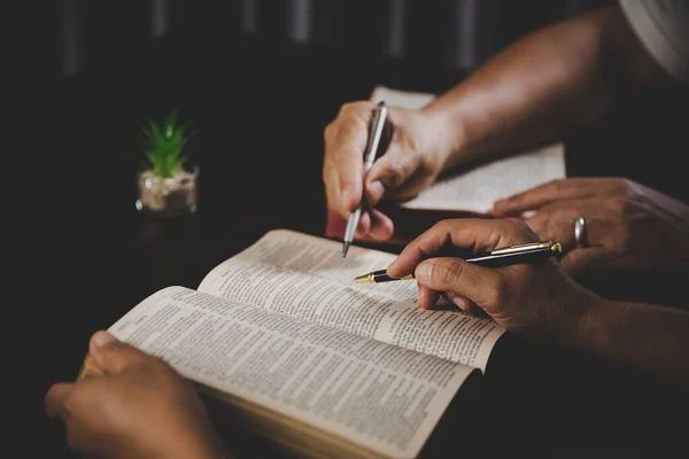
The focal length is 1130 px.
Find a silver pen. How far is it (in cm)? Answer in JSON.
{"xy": [366, 165], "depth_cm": 83.8}
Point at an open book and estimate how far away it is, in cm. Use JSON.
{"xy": [462, 183], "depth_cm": 91.4}
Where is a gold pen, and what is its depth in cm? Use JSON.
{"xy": [485, 259], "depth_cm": 69.0}
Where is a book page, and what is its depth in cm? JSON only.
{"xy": [348, 301], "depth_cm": 70.9}
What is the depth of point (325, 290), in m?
0.717
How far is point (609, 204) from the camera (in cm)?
82.9
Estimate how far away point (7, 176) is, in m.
0.872
